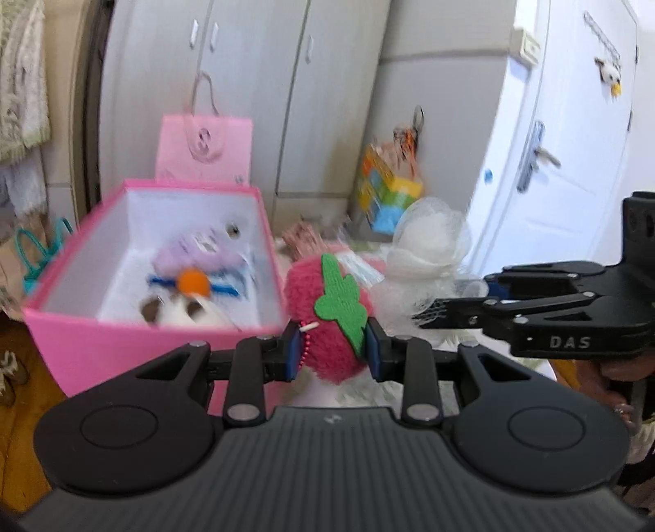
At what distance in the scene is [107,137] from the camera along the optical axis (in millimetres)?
802

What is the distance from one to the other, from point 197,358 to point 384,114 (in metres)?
1.244

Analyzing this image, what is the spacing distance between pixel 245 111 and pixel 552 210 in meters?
1.160

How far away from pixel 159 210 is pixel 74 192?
0.969 m

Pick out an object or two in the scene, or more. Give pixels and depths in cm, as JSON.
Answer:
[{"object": "pink plush strawberry", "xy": [327, 323], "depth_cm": 13.8}, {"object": "orange ball", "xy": [194, 282], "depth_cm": 33.1}, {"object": "pink box", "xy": [135, 286], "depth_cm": 33.8}]

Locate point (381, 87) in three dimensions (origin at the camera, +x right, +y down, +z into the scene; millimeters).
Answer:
(216, -705, 1161)

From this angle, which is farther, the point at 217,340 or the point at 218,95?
the point at 218,95

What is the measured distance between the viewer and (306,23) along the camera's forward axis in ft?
2.956

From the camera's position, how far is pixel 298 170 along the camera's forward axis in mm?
1216

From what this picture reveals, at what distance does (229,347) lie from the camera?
185 millimetres

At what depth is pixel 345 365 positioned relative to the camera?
0.439 ft

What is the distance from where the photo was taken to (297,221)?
1331 millimetres

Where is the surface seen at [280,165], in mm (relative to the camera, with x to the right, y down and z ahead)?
(-202, -347, 1168)

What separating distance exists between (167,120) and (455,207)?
94.4cm

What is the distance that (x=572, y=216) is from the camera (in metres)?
0.933

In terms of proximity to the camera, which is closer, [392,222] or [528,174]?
[528,174]

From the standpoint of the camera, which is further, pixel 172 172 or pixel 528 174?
pixel 172 172

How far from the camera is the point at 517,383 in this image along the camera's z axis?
6.5 centimetres
